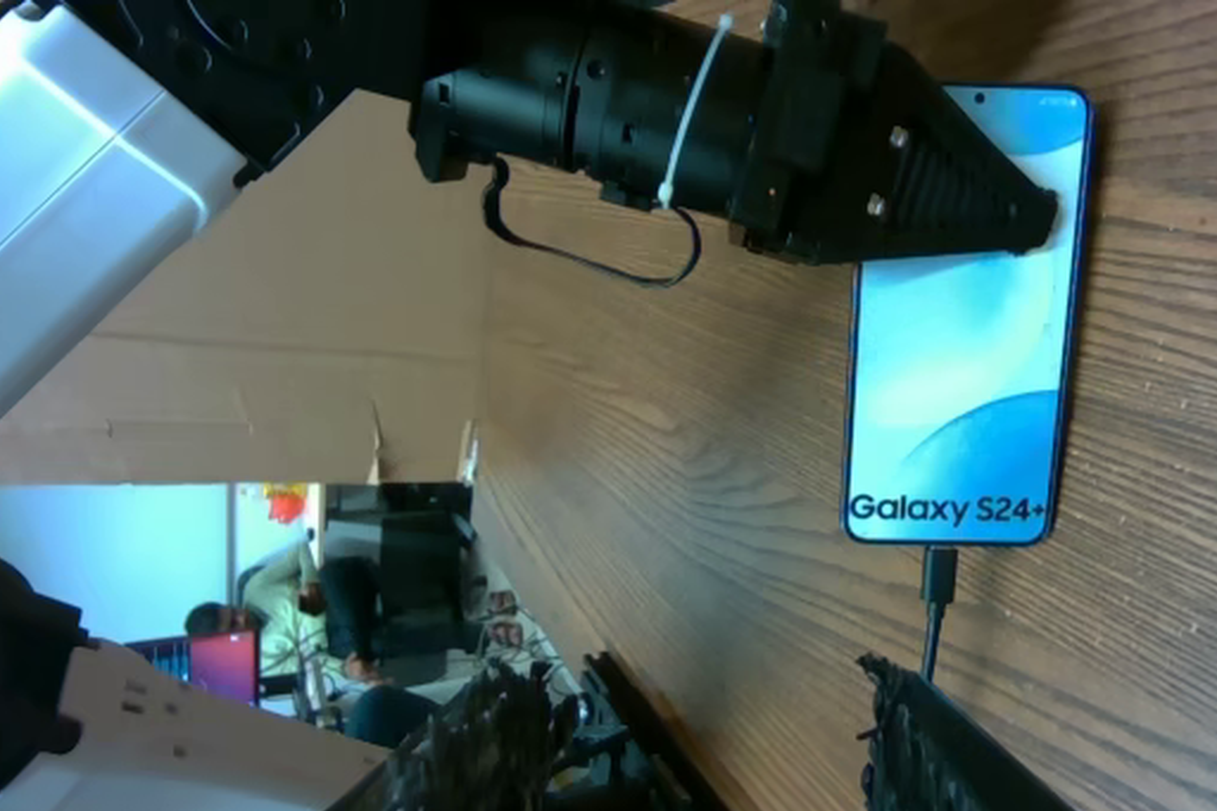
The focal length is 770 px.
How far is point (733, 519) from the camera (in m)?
0.450
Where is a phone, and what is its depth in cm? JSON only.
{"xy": [959, 317], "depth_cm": 26.4}
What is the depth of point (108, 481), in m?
0.704
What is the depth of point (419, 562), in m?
2.821
